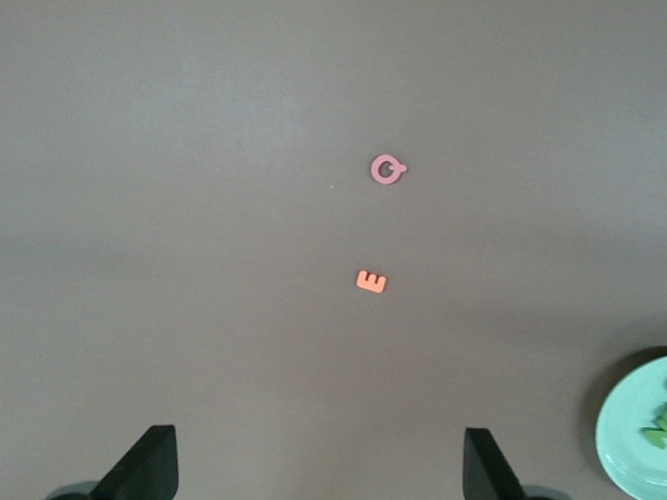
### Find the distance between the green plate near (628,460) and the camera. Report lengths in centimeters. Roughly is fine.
About 57 cm.

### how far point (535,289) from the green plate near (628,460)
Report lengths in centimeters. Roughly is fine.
About 24 cm.

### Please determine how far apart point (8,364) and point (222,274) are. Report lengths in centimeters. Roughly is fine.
About 35 cm.

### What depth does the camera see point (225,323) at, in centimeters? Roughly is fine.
About 63 cm.

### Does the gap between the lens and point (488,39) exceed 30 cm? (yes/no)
Yes.

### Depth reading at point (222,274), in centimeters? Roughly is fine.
About 61 cm.

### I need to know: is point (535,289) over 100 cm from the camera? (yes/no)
No.

